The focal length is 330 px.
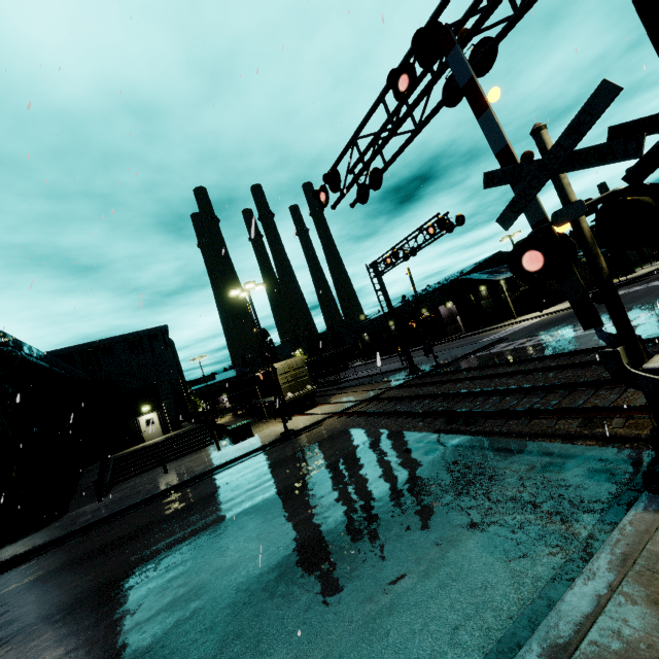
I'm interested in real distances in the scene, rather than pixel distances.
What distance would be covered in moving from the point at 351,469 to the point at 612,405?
22.5 ft

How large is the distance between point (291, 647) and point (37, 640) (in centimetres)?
615

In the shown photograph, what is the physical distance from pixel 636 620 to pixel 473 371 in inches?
633

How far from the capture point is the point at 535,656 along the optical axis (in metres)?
2.89

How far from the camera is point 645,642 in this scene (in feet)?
8.97

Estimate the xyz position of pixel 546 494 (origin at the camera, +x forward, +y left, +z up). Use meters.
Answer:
(5.53, -3.64, -2.77)

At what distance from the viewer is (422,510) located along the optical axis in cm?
638

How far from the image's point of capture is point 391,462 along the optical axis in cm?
934

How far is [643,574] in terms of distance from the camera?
10.9 feet

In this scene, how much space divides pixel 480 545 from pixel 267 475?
30.1 feet

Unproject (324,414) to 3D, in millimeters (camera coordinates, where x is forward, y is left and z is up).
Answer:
(20016, 281, -5160)

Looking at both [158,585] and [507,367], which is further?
[507,367]

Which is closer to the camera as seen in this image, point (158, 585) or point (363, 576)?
point (363, 576)

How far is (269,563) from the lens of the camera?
252 inches

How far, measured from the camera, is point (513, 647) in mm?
3250

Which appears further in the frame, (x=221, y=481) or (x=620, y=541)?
(x=221, y=481)

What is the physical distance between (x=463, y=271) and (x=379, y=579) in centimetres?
5330

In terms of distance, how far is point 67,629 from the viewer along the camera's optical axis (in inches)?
259

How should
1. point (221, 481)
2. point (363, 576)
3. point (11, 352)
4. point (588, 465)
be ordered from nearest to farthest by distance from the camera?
point (363, 576) < point (588, 465) < point (221, 481) < point (11, 352)

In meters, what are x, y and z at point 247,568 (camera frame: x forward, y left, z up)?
(6.48, 1.61, -4.71)

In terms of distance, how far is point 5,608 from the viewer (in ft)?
28.6

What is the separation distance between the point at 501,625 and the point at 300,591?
306 cm

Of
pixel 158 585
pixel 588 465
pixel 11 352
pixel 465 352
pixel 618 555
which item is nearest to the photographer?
pixel 618 555
